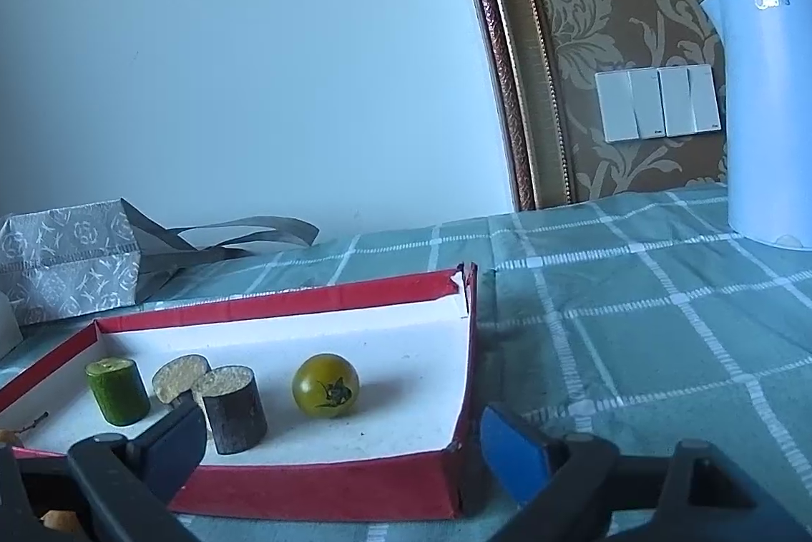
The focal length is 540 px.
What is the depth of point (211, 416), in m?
0.258
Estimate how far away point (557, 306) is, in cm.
34.1
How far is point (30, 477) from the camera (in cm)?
7.7
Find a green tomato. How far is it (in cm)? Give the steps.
Position in the image: (324, 388)
Endpoints: (292, 385), (359, 385)
Span in the image = 359 − 292 = 67 px
Physical span ≈ 3.5 cm
Depth = focal length × physical span ÷ span in the image = 540 × 3.5 ÷ 67 = 28.2 cm
